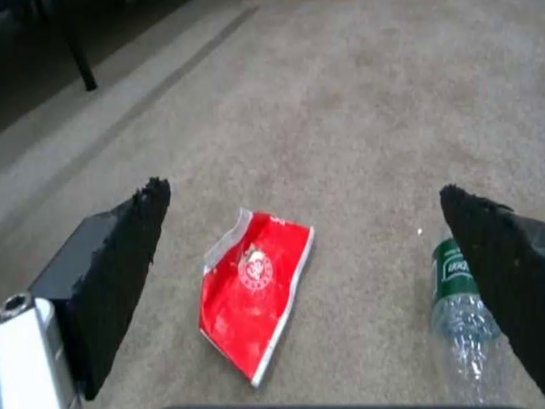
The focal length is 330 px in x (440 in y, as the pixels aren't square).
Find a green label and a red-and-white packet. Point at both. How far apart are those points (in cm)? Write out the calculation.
Green label: pixel (452, 275), depth ≈ 30.4 cm
Red-and-white packet: pixel (255, 265), depth ≈ 37.1 cm
Gap across the image ≈ 18.8 cm
Depth gap = 37.1 - 30.4 = 6.7 cm
Straight-line distance = √(gap across the image² + depth gap²) = √(18.8² + 6.7²) = 20.0 cm
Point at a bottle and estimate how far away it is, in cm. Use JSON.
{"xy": [469, 343], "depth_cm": 27.7}
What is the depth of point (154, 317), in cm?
38.7
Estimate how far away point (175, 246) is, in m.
0.454
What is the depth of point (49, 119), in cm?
76.5
